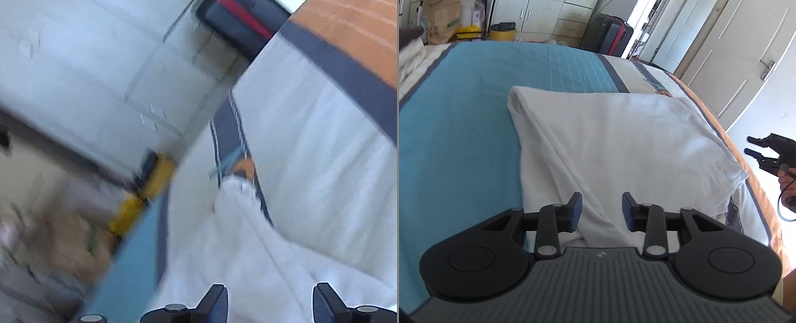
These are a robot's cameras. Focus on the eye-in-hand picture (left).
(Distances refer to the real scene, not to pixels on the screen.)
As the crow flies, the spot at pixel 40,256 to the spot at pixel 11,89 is 0.97 metres.
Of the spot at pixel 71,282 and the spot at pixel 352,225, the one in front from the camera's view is the spot at pixel 352,225.
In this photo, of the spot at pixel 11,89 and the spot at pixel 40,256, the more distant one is the spot at pixel 40,256.
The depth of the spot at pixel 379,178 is 0.24 metres.
